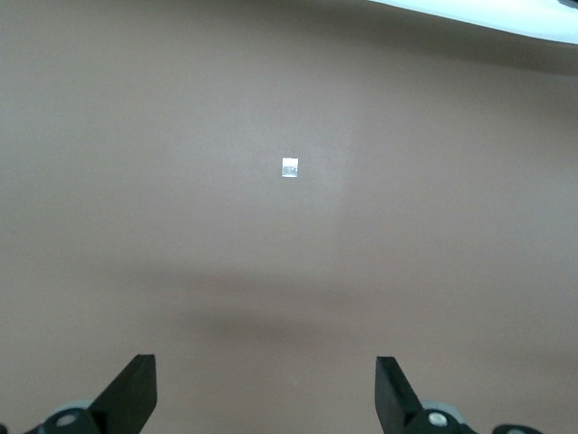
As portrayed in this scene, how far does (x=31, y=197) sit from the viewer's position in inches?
22.16

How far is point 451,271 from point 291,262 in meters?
0.265

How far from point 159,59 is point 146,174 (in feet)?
0.575

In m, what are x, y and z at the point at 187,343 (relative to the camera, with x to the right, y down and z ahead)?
(-0.162, 0.201, 0.589)

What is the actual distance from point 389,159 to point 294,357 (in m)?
0.354

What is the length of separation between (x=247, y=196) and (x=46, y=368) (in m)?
0.413

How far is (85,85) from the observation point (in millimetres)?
560

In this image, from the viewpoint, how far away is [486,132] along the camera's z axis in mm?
603

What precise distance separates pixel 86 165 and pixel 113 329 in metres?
0.257

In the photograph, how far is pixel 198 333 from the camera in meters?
0.589

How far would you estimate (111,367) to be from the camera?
58.2 cm

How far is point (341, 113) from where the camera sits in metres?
0.587

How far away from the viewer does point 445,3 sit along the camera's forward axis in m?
0.571

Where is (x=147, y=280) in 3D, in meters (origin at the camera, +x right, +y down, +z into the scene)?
(-0.221, 0.099, 0.580)

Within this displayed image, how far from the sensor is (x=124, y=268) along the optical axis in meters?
0.577

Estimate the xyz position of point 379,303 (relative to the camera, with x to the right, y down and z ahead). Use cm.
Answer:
(14.8, 14.2, 60.6)

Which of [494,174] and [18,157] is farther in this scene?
[494,174]

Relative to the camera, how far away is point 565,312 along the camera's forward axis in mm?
628

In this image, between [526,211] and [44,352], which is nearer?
[44,352]

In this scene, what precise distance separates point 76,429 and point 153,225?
1.651ft

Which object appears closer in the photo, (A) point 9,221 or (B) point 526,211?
(A) point 9,221
